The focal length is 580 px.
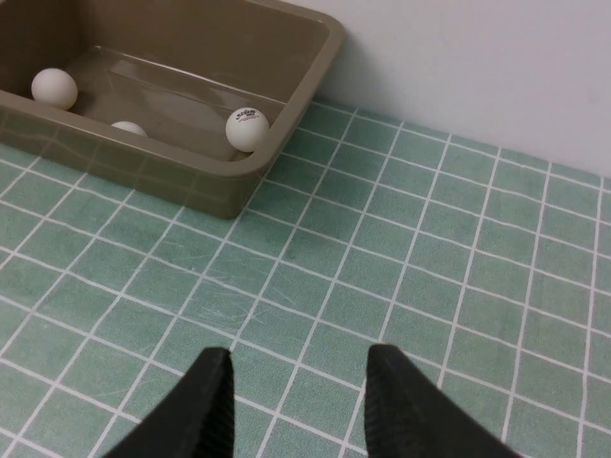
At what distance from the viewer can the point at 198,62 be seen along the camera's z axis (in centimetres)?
60.6

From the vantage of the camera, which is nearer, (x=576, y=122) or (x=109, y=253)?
(x=109, y=253)

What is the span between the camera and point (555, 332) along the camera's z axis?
44.2 centimetres

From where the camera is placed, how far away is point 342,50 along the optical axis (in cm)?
55.9

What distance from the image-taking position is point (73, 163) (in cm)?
49.9

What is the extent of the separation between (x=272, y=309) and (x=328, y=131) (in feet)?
0.703

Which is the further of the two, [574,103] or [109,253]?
[574,103]

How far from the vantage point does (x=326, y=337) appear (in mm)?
421

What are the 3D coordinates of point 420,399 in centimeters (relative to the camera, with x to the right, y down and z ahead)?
(1.8, 2.7, 9.1)

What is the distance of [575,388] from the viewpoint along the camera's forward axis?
41.3 centimetres

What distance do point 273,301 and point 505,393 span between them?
175 mm

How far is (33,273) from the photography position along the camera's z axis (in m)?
0.434

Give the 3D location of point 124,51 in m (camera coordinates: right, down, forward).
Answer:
(-0.196, -0.192, 0.622)

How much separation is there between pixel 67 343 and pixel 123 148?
5.66 inches

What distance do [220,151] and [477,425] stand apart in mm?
476

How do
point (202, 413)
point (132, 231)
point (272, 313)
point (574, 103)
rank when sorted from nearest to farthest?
point (202, 413)
point (272, 313)
point (132, 231)
point (574, 103)

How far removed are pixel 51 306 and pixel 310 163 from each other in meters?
0.255

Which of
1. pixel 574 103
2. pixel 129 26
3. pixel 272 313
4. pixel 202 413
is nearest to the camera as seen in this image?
pixel 202 413

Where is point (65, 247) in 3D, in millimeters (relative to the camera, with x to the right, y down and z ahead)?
(-191, 14, 452)

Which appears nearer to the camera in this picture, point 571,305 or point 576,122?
point 571,305

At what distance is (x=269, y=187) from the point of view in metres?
0.514

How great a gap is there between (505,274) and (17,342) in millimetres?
373

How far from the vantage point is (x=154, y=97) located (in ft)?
1.896
